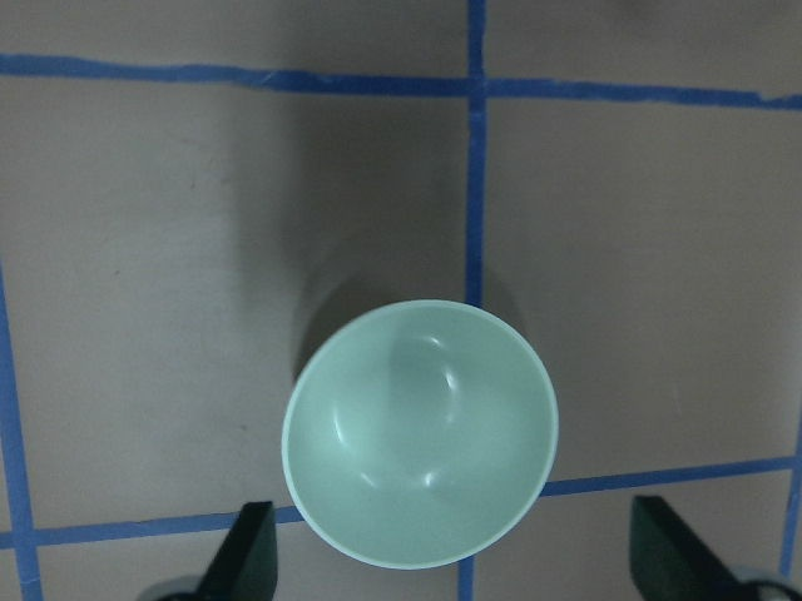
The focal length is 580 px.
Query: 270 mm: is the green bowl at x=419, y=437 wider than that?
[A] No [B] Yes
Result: A
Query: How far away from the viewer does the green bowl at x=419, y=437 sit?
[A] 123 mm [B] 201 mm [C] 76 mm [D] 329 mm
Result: D
